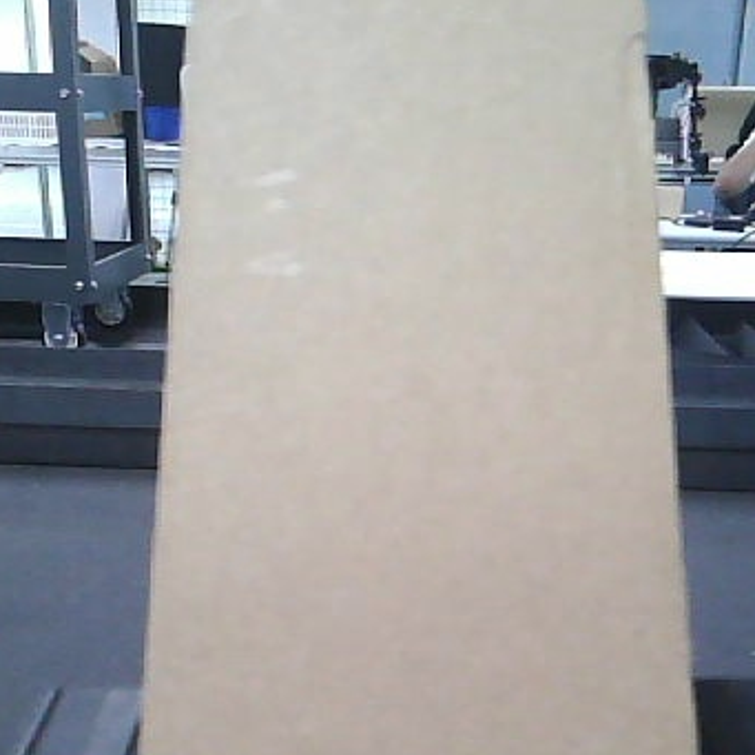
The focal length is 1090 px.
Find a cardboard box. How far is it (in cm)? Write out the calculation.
Position in the image: (417, 516)
Edges: (158, 491), (676, 491)
Size in pixels = 676 - 158 = 518 px
Actual size ≈ 4.5 cm
Distance from the camera = focal length * actual size / size in pixels = 1090 * 4.5 / 518 = 9.5 cm
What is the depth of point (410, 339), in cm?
9.6
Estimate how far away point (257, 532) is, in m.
0.09
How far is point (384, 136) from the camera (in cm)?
9.8
